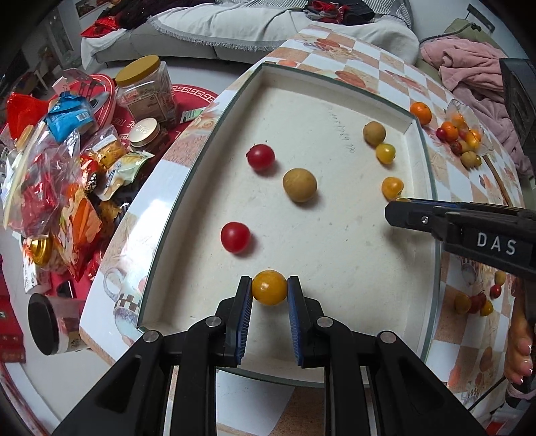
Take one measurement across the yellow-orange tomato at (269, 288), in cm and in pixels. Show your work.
True size: about 2.1 cm
Edge pixels: (269, 269), (269, 305)
Size in the image = 305 - 269 = 36 px
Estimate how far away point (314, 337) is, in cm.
7.0
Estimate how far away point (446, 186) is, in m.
0.199
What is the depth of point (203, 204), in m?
0.162
